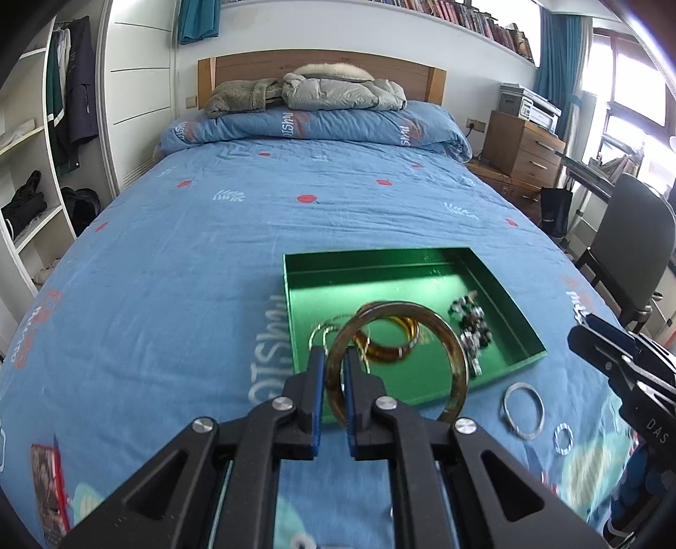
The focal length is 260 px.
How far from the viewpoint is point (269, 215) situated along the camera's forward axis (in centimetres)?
47.0

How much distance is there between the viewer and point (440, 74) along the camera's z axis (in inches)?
44.77

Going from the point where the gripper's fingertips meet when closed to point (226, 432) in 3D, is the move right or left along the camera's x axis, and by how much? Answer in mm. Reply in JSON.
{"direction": "left", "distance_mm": 34}

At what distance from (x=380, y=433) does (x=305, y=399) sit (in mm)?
28

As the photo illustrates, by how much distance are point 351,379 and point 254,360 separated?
18.3 cm

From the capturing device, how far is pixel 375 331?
0.290 m

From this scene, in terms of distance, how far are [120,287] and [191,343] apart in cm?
19.5

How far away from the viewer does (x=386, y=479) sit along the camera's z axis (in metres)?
0.174

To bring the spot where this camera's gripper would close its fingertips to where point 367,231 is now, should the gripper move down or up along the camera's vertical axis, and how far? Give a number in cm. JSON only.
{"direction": "up", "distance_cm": 12.9}

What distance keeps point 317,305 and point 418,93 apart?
164.8 cm

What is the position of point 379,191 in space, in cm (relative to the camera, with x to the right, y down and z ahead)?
(11.0, -23.2, 61.0)

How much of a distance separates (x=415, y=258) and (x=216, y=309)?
288 mm

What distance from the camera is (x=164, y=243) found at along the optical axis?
39.3 centimetres

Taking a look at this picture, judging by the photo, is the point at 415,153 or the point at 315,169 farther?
the point at 415,153

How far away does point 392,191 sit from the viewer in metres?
0.619

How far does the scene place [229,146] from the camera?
2.962ft

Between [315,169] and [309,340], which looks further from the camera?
[315,169]

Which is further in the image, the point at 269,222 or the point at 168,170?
the point at 168,170

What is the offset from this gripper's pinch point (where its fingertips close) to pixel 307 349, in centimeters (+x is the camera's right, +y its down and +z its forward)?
(-2.8, 3.3, 13.5)

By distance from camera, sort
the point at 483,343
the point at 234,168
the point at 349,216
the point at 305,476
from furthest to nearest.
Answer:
the point at 234,168 > the point at 349,216 > the point at 483,343 > the point at 305,476

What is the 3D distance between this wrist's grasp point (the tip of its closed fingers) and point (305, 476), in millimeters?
135

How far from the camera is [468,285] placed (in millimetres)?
363

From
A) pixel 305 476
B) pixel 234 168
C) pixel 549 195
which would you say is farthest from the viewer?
pixel 549 195

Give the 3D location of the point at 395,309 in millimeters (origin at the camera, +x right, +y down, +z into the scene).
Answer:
(31, 13, 128)

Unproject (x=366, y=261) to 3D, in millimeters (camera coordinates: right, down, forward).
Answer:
(44, -33, 363)

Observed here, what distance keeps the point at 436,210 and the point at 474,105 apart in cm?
153.1

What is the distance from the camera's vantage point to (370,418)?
76mm
